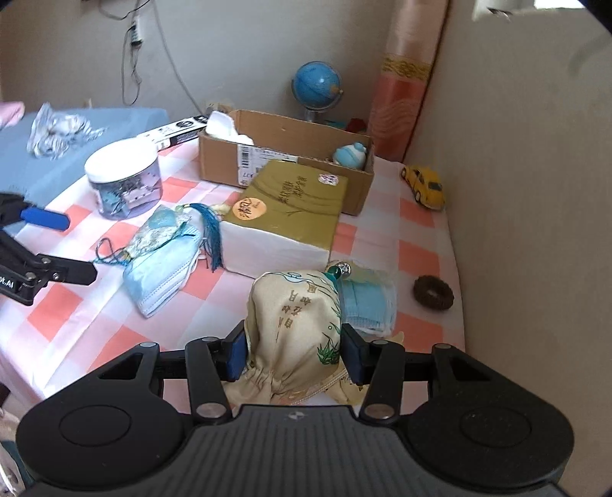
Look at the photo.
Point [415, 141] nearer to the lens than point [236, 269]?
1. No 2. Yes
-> 1
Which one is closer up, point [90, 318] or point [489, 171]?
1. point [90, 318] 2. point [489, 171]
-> 1
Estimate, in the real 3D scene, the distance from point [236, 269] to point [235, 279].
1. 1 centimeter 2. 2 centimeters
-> 1
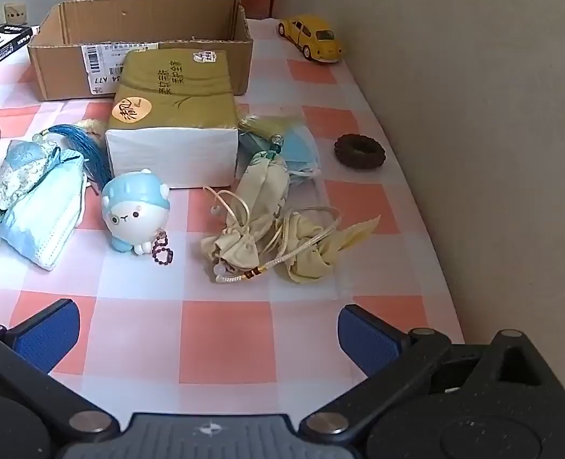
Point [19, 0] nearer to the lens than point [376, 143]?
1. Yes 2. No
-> 2
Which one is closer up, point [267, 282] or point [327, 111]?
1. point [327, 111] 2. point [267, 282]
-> 2
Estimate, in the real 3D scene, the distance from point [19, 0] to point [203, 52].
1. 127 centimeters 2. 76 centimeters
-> 1
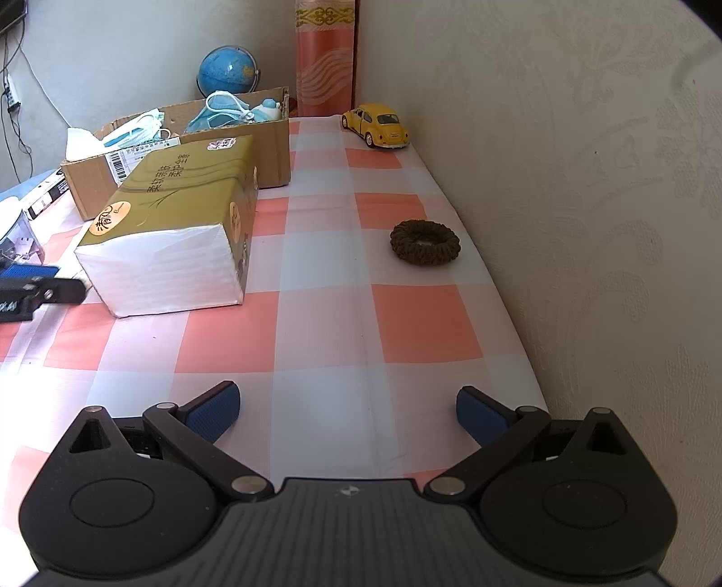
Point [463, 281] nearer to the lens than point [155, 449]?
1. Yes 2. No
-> 2
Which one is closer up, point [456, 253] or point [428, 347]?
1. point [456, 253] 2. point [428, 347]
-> 2
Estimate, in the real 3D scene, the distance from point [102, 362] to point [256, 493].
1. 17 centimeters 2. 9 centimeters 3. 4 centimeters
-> 1
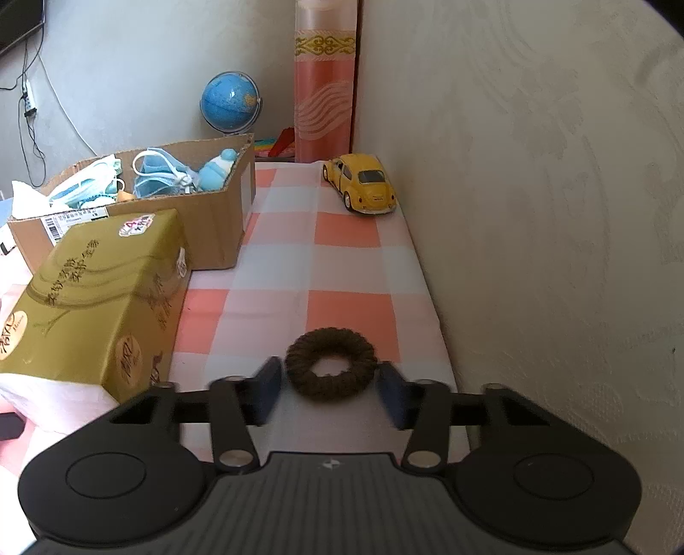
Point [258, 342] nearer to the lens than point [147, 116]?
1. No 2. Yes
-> 2
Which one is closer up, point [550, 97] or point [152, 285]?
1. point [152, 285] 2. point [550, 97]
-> 2
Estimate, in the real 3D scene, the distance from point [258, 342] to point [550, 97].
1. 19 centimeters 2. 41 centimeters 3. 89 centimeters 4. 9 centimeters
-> 1
